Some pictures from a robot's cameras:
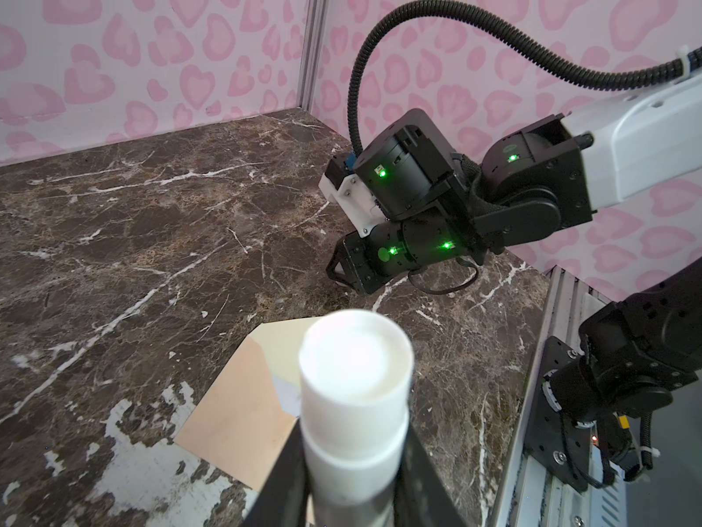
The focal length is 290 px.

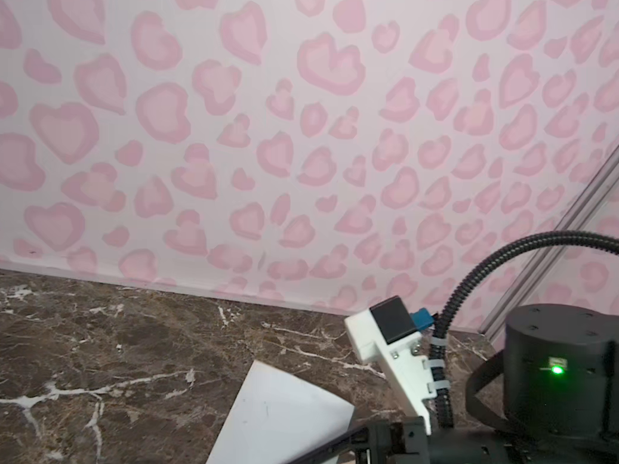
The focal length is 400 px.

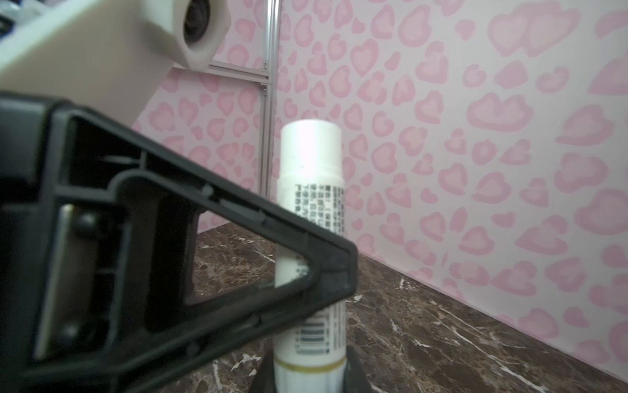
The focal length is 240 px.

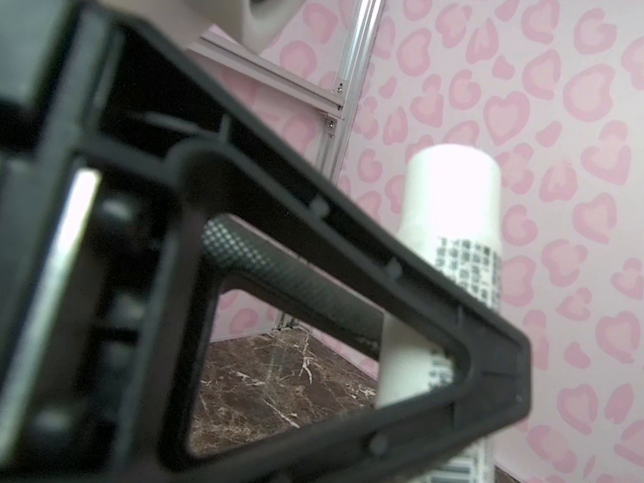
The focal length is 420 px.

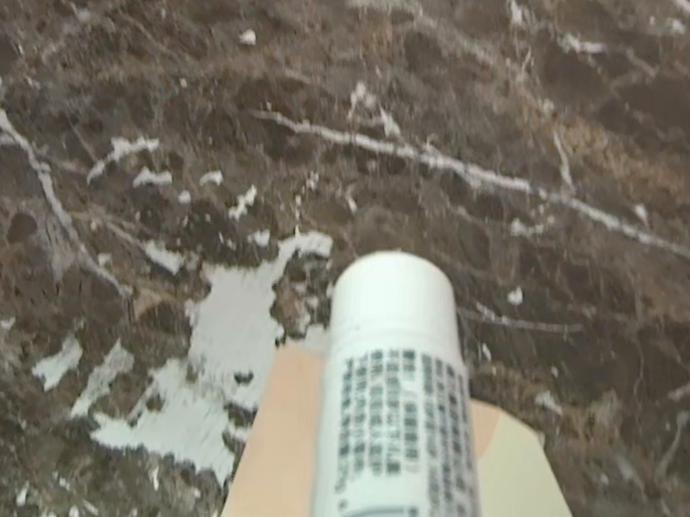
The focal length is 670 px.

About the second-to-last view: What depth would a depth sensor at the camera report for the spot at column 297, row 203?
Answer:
The camera is 6.4 cm from the spot at column 297, row 203.
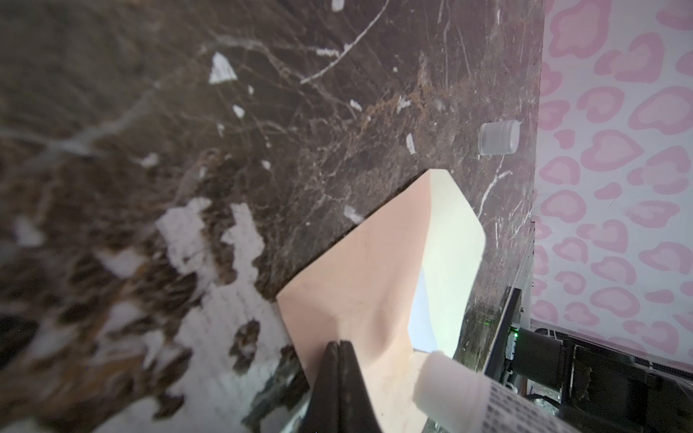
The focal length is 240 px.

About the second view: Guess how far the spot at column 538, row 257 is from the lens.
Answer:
87.0 cm from the camera.
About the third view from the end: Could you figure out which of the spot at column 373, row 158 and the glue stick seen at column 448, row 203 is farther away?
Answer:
The spot at column 373, row 158 is more distant.
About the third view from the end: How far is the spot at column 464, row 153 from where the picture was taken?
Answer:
About 9.0 cm.
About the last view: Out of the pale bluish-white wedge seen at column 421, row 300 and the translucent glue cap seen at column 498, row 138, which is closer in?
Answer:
The pale bluish-white wedge is nearer the lens.
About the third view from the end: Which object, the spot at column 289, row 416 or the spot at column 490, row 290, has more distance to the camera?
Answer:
The spot at column 289, row 416 is more distant.
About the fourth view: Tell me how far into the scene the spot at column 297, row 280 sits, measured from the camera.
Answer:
About 10.2 cm.
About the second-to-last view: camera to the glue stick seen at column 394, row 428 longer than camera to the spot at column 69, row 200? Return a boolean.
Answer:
false
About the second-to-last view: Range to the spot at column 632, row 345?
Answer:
It's roughly 34.0 cm from the lens.
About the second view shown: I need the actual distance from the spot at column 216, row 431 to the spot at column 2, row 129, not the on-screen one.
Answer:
I get 42.6 cm.
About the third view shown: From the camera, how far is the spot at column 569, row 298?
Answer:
About 46.4 cm from the camera.
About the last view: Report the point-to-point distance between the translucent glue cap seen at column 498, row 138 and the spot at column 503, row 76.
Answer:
Best guess: 9.3 cm.
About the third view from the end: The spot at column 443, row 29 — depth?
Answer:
Roughly 70.4 cm.
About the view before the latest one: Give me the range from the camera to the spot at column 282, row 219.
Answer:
Approximately 37.6 cm.
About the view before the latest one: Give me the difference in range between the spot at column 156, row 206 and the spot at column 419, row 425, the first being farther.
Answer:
Around 28.2 cm deeper.
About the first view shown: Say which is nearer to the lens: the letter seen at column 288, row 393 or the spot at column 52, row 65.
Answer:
Should be the letter seen at column 288, row 393.
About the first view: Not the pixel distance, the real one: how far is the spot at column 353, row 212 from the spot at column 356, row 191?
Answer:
2.1 cm
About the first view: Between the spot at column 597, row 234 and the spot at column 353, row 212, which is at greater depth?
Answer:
I think the spot at column 597, row 234.
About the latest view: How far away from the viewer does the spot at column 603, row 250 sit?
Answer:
50.7 cm or so.
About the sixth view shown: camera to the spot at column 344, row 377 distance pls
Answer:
Roughly 7.2 cm from the viewpoint.
